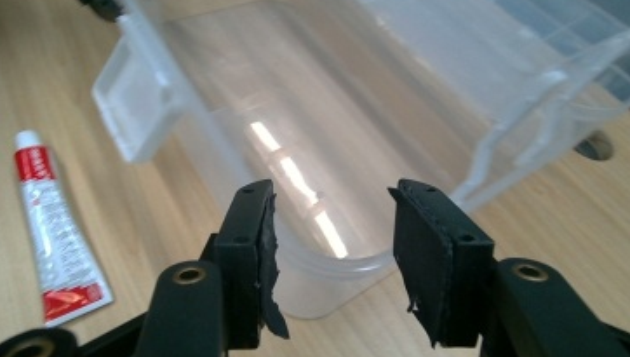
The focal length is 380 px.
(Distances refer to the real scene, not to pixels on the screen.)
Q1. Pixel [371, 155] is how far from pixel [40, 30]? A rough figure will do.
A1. Roughly 31 cm.

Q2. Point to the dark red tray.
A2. I can't spot any dark red tray.

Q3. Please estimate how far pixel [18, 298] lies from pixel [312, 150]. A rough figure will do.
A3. My estimate is 21 cm.

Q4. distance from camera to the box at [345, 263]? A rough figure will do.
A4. The depth is 24 cm.

